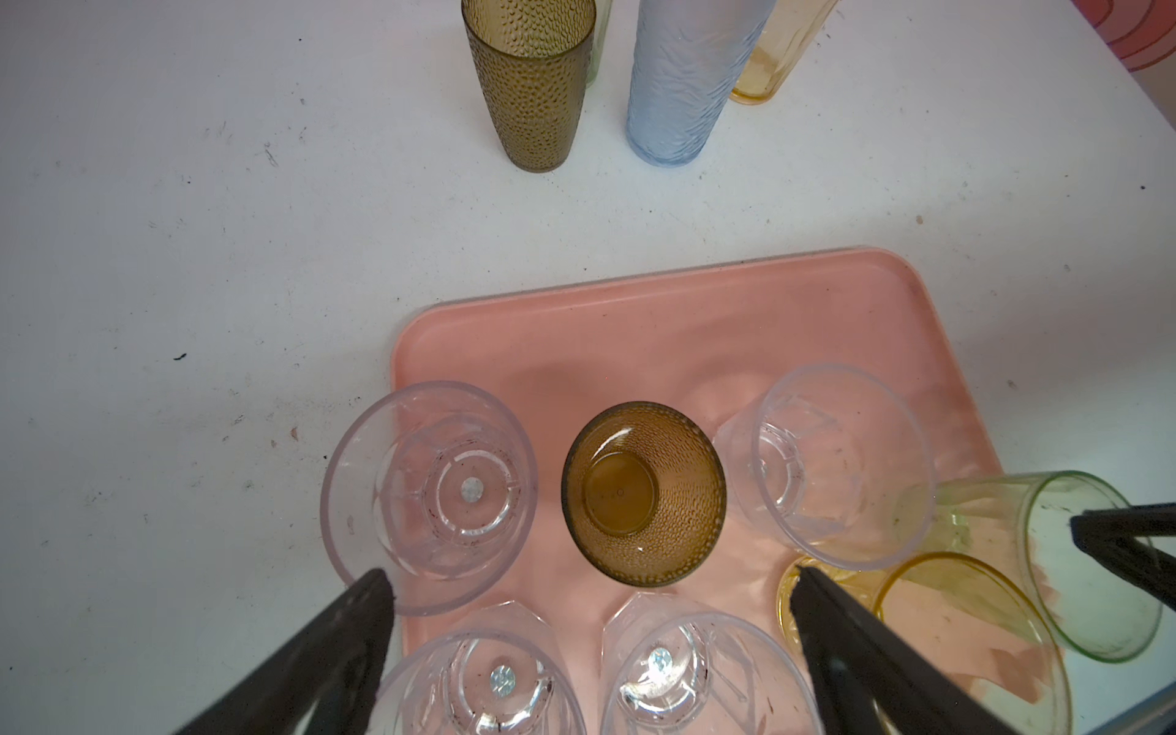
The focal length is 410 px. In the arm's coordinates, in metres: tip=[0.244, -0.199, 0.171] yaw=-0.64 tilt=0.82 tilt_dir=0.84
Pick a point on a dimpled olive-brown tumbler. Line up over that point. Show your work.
Dimpled olive-brown tumbler: at (528, 37)
Where the gripper would land: (559, 551)
Error right in the image ≈ -0.031 m
Error up in the image ≈ 0.304 m
Image right, in the arm's axes = (cos(yaw), sin(yaw)) = (cos(-0.64), sin(-0.64)) = (0.802, -0.597)
Image up, in the arm's axes = (-sin(yaw), cos(yaw)) = (0.597, 0.802)
Move = error right × image right + error up × image up = -0.031 × (0.802, -0.597) + 0.304 × (0.597, 0.802) = (0.157, 0.262) m
New position = tip + move = (0.244, -0.199) + (0.157, 0.262) = (0.401, 0.063) m
Distance to move = √(0.157² + 0.262²) = 0.305 m
Lined up before moving (within 0.02 m)? 0.305 ≥ 0.02, so no
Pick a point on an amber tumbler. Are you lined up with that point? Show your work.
Amber tumbler: at (643, 496)
Where the gripper would land: (559, 551)
Error right in the image ≈ 0.050 m
Error up in the image ≈ 0.028 m
Image right, in the arm's axes = (cos(yaw), sin(yaw)) = (cos(-0.64), sin(-0.64)) = (0.802, -0.597)
Image up, in the arm's axes = (-sin(yaw), cos(yaw)) = (0.597, 0.802)
Move = error right × image right + error up × image up = 0.050 × (0.802, -0.597) + 0.028 × (0.597, 0.802) = (0.057, -0.007) m
New position = tip + move = (0.244, -0.199) + (0.057, -0.007) = (0.301, -0.206) m
Distance to move = √(0.057² + (-0.007)²) = 0.057 m
Lined up (within 0.02 m)? 0.057 ≥ 0.02, so no
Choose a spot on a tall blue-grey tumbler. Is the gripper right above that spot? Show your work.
Tall blue-grey tumbler: at (696, 37)
Where the gripper would land: (559, 551)
Error right in the image ≈ 0.067 m
Error up in the image ≈ 0.255 m
Image right, in the arm's axes = (cos(yaw), sin(yaw)) = (cos(-0.64), sin(-0.64)) = (0.802, -0.597)
Image up, in the arm's axes = (-sin(yaw), cos(yaw)) = (0.597, 0.802)
Move = error right × image right + error up × image up = 0.067 × (0.802, -0.597) + 0.255 × (0.597, 0.802) = (0.206, 0.165) m
New position = tip + move = (0.244, -0.199) + (0.206, 0.165) = (0.450, -0.034) m
Distance to move = √(0.206² + 0.165²) = 0.264 m
Lined up (within 0.02 m)? 0.264 ≥ 0.02, so no
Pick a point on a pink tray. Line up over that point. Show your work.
Pink tray: at (688, 340)
Where the gripper would land: (559, 551)
Error right in the image ≈ 0.087 m
Error up in the image ≈ 0.126 m
Image right, in the arm's axes = (cos(yaw), sin(yaw)) = (cos(-0.64), sin(-0.64)) = (0.802, -0.597)
Image up, in the arm's axes = (-sin(yaw), cos(yaw)) = (0.597, 0.802)
Move = error right × image right + error up × image up = 0.087 × (0.802, -0.597) + 0.126 × (0.597, 0.802) = (0.145, 0.049) m
New position = tip + move = (0.244, -0.199) + (0.145, 0.049) = (0.389, -0.150) m
Distance to move = √(0.145² + 0.049²) = 0.153 m
Lined up before moving (within 0.02 m)? 0.153 ≥ 0.02, so no
